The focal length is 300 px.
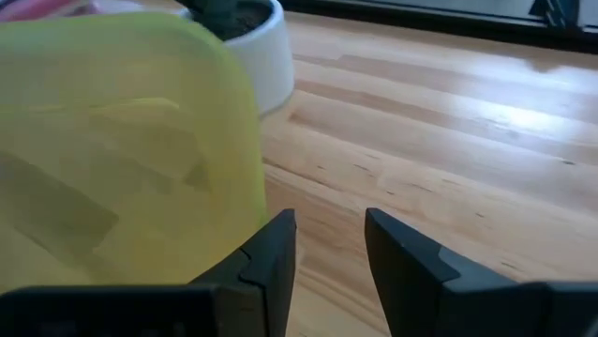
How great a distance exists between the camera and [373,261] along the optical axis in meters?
0.094

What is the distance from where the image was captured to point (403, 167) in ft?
0.732

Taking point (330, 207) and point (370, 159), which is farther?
point (370, 159)

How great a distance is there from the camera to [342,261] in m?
0.186

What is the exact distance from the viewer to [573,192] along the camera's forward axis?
192 mm

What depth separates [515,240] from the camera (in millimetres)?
178

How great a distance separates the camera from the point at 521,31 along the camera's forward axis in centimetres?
29.0

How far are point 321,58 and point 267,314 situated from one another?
0.302 metres

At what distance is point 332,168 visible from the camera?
9.11 inches

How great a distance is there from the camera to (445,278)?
5.9cm

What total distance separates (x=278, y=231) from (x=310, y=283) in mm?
108

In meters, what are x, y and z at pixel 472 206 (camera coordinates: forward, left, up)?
(0.196, -0.114, -0.025)

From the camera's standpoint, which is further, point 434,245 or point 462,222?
point 462,222

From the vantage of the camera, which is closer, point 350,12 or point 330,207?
point 330,207

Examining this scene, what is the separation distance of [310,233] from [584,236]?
0.163 meters

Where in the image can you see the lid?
[121,140]

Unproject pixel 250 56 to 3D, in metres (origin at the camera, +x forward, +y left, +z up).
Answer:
(0.233, 0.037, 0.085)

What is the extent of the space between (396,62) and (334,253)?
0.211m
